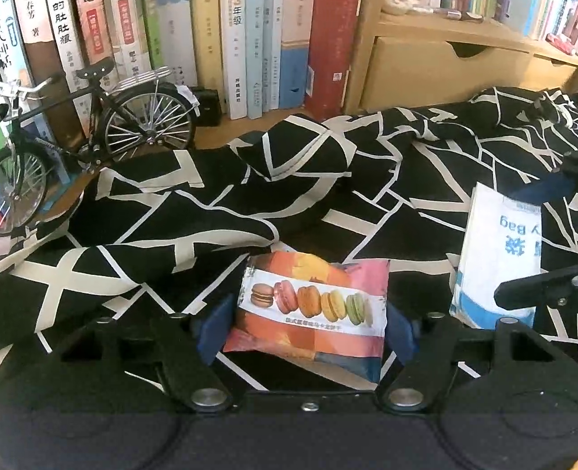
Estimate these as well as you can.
Operator: In this picture, how far from the camera is the wooden drawer box located at (x=446, y=66)?
[A] 252 millimeters
[B] 507 millimeters
Robot: A
Operator: I want to know how far the colourful snack packet located at (x=312, y=300) is from the camera.
[A] 60 millimeters
[B] 15 millimeters
[C] 30 millimeters
[D] 118 millimeters
Robot: D
Operator: does the spot at (x=438, y=107) sit closer to the lens than the spot at (x=293, y=231) does
[A] No
[B] Yes
Robot: A
Operator: What distance separates the model bicycle located at (x=87, y=147) from the camera?
[A] 191 millimeters
[B] 395 millimeters
Robot: A
Operator: Work out how far the spot at (x=81, y=203) is from the camera's viewpoint.
[A] 28 millimeters
[B] 92 millimeters
[C] 168 millimeters
[D] 51 millimeters
Robot: C
